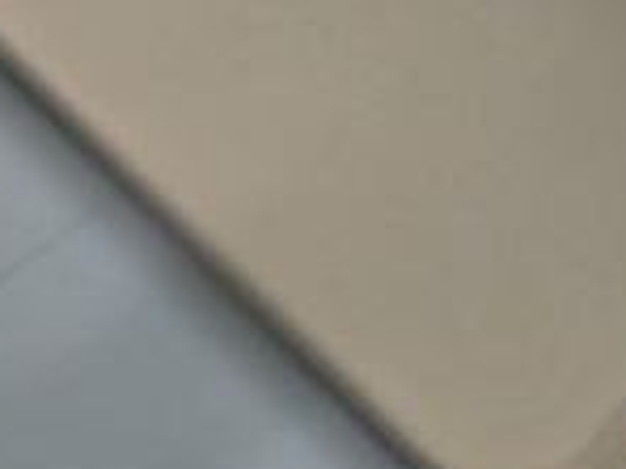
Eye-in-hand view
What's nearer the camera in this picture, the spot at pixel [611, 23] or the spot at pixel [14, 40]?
The spot at pixel [14, 40] is nearer the lens.
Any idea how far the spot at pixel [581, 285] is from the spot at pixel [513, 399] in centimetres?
It's about 3.7 cm.
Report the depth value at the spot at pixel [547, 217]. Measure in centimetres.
About 23.9 cm.
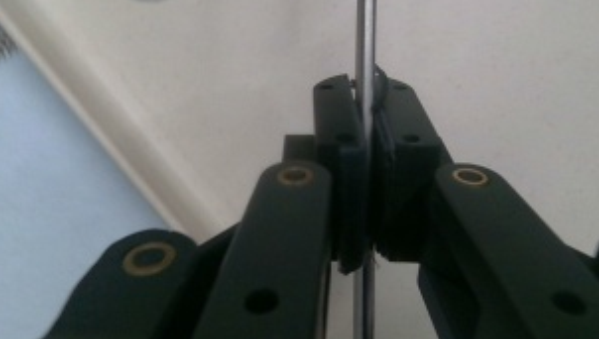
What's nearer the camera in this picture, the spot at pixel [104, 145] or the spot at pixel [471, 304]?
The spot at pixel [471, 304] is nearer the lens.
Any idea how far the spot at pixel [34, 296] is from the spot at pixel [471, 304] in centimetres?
It's about 11.6 cm.
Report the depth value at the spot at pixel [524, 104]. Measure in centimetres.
About 13.6 cm.
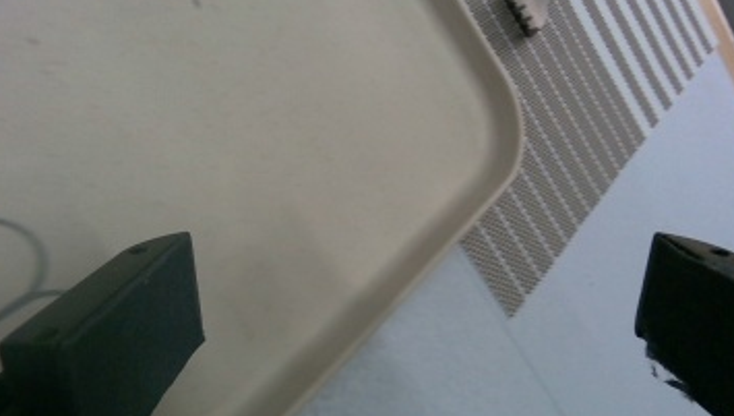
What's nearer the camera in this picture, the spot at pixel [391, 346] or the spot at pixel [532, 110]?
The spot at pixel [391, 346] is nearer the lens.
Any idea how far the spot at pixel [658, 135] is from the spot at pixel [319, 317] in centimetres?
It's about 24.0 cm.
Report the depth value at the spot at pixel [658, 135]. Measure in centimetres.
About 26.5 cm.
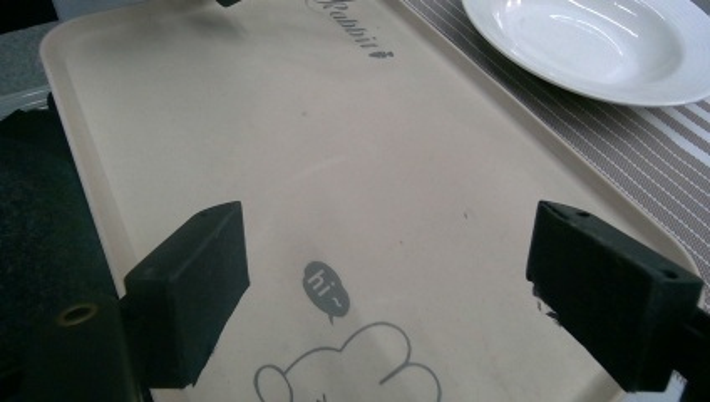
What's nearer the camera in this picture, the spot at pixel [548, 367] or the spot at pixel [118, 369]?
The spot at pixel [118, 369] is nearer the lens.
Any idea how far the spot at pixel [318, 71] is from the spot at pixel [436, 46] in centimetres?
It's about 9.9 cm.
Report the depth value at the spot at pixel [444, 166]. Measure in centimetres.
About 23.3 cm.
